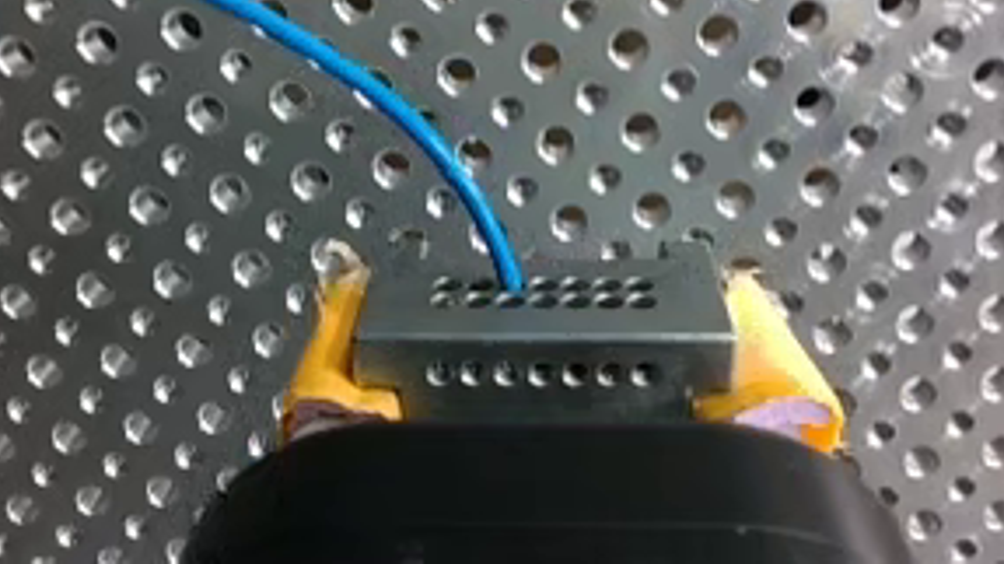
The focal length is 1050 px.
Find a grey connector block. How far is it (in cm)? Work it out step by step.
Location: (606, 345)
Opposite edges: (357, 337), (732, 330)
Apparent size = √((732 − 357)² + (337 − 330)²) = 375 px
Real size ≈ 4.3 cm
Distance = focal length × real size ÷ apparent size = 1050 × 4.3 ÷ 375 = 12.0 cm
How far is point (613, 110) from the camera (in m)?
0.24
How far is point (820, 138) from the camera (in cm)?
24.5
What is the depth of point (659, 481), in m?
0.09
